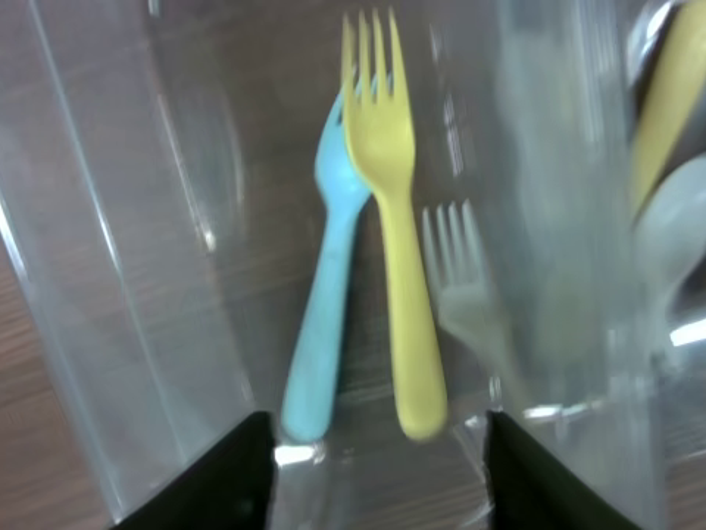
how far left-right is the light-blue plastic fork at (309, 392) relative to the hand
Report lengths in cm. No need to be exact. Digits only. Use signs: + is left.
+3

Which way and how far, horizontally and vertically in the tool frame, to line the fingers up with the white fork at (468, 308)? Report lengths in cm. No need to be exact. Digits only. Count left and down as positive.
[-4, +4]

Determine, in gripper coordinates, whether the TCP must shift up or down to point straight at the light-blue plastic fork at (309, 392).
down

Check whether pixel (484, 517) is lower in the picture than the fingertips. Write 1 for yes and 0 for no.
1

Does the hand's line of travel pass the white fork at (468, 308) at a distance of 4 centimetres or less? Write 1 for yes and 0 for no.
0

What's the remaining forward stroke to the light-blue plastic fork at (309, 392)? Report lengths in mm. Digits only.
96

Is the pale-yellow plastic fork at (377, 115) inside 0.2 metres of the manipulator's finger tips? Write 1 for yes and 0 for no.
1

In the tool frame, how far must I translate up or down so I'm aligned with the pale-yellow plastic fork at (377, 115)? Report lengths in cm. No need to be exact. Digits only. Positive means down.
-4

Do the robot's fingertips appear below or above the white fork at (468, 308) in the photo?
below

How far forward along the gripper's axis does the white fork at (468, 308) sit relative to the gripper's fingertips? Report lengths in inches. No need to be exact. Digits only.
4

